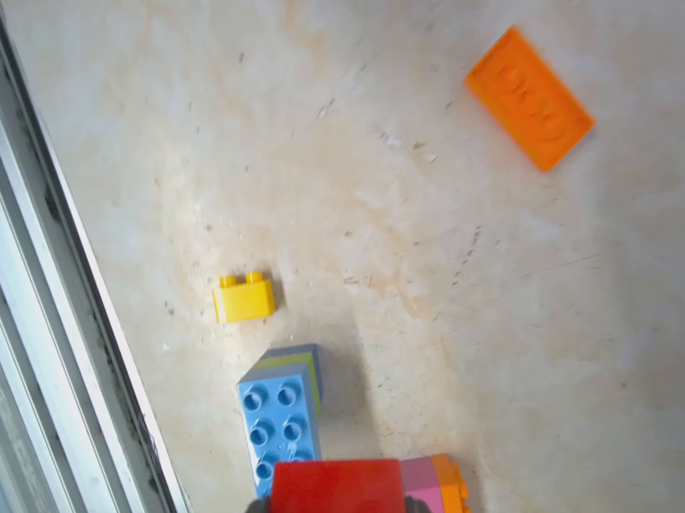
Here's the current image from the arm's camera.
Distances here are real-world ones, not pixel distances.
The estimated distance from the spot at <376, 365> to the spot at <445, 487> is 72 mm.
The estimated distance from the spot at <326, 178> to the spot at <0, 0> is 213 mm.
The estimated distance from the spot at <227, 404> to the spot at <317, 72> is 193 mm.
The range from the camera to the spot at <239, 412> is 231 mm.
